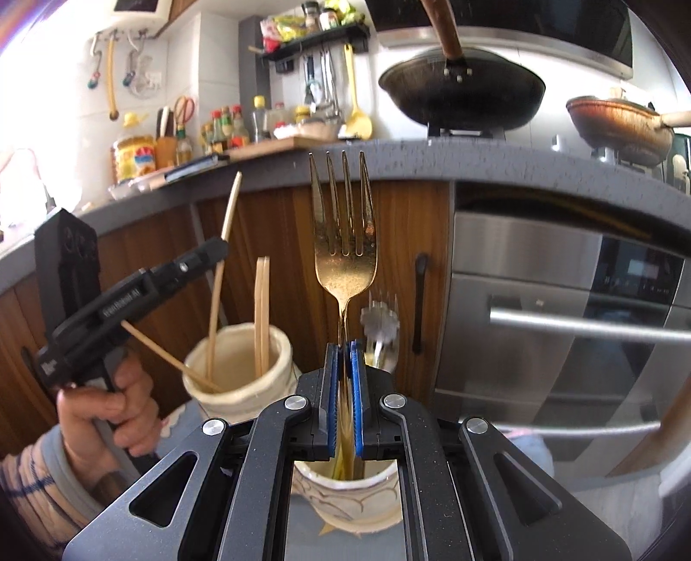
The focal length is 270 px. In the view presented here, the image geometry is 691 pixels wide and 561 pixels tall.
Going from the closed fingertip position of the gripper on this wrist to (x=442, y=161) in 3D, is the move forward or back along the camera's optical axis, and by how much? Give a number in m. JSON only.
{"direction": "forward", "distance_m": 0.108}

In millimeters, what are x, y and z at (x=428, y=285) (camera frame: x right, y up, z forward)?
(107, 0, 335)

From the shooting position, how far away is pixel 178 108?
0.64 m

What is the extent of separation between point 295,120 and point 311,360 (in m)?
0.80

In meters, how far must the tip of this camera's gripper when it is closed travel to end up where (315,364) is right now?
0.40

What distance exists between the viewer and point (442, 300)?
33.4 cm

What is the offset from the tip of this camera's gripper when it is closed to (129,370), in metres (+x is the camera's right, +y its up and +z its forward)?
(-0.159, -0.026, 0.009)

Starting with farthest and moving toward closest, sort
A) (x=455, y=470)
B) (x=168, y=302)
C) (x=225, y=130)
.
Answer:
(x=225, y=130), (x=168, y=302), (x=455, y=470)

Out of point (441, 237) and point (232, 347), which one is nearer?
point (232, 347)

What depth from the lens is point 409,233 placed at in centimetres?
31.6

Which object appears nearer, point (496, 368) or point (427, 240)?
point (427, 240)

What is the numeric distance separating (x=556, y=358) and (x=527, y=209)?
21.8 cm

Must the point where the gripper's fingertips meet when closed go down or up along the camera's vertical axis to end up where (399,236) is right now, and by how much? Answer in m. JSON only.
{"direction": "up", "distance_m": 0.098}

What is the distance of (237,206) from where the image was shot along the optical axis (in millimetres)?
415

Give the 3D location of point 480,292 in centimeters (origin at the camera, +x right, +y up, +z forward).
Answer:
(16.9, -0.9, 30.7)

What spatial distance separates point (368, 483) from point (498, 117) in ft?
1.78

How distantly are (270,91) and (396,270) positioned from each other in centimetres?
98.4

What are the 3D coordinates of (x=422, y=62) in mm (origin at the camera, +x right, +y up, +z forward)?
(127, 372, 313)

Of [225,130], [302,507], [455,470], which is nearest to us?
[455,470]

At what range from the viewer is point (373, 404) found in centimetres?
8.3

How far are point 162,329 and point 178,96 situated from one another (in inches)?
34.83

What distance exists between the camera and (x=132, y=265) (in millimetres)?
360

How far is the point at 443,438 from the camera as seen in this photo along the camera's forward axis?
0.226 ft

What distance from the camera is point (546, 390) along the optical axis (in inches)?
12.29

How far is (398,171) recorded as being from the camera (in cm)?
26.3

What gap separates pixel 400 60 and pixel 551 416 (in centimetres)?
102.6
